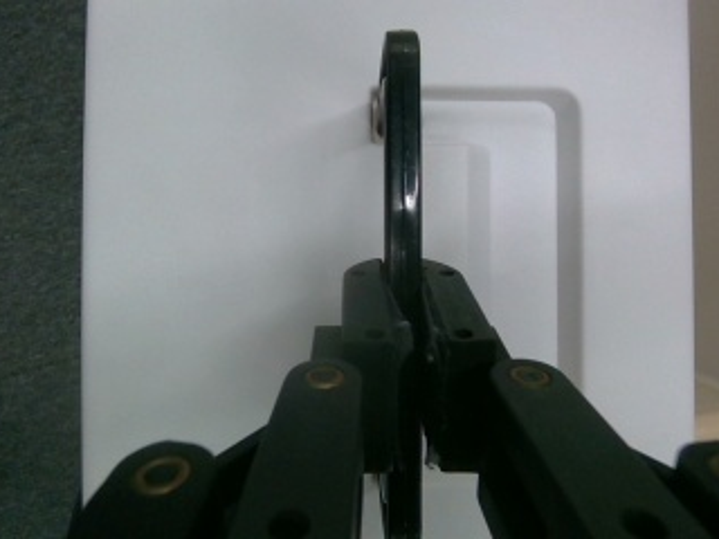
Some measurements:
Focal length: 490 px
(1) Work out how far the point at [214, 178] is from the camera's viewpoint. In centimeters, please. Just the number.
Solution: 16.4
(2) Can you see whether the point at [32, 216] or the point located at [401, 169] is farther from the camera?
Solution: point at [32, 216]
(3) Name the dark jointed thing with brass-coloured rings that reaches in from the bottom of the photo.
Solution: A robot gripper
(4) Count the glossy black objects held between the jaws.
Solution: There is one glossy black object between the jaws.
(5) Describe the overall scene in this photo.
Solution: A black two-jawed gripper is holding a thin, glossy black object that points away from the camera. Beneath it is a smooth white surface with a recessed, right-angled groove. Dark, carpet-like material runs along the left edge, and a beige strip is visible on the right.
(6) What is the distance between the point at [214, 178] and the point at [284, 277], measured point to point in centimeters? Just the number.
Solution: 4.1
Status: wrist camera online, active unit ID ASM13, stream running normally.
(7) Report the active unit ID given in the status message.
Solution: ASM13
